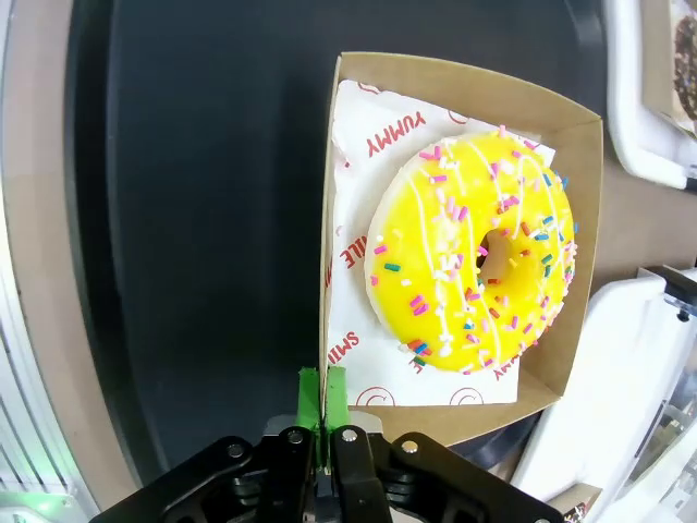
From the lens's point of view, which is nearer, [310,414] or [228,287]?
[310,414]

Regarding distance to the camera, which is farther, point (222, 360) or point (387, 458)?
point (222, 360)

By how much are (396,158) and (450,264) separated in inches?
1.74

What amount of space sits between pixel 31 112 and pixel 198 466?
0.156m

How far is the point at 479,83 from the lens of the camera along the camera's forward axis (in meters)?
0.125

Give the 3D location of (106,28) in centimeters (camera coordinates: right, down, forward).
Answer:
(-9.5, -9.9, 11.8)

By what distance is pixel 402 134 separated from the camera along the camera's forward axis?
14.0 cm

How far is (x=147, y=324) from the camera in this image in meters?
0.157

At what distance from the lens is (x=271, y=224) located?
0.504 ft

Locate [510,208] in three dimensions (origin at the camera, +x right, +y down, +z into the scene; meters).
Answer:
(0.060, -0.023, 0.132)

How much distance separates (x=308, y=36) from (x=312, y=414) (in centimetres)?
13.4

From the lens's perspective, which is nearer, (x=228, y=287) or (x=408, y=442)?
(x=408, y=442)

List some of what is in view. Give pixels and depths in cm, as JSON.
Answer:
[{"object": "yellow donut", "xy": [471, 256], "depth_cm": 13.3}, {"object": "black tray", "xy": [197, 218], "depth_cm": 14.8}, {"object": "brown cardboard holder", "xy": [588, 218], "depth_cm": 15.8}]

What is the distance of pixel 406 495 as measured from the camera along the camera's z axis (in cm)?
9.1

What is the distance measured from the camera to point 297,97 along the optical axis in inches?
5.52

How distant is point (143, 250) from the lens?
0.148m

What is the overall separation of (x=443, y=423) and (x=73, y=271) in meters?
0.176

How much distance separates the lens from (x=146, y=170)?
0.456 ft
